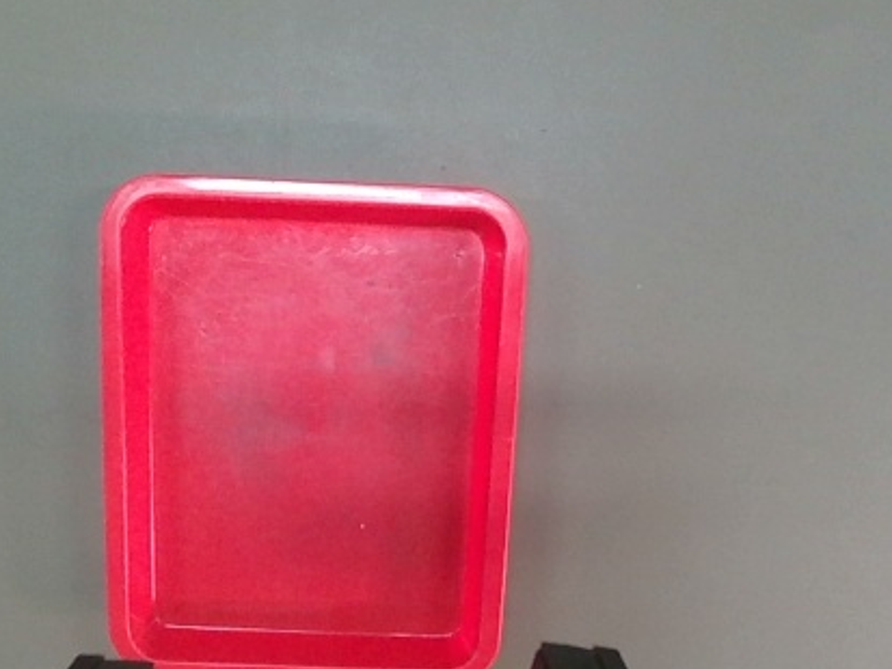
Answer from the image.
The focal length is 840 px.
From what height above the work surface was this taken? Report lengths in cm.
About 55.5 centimetres.
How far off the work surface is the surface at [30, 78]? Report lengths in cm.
About 0.0 centimetres.
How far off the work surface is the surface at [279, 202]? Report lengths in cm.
About 2.0 centimetres.
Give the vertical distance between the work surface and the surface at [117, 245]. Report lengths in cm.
About 2.9 centimetres.
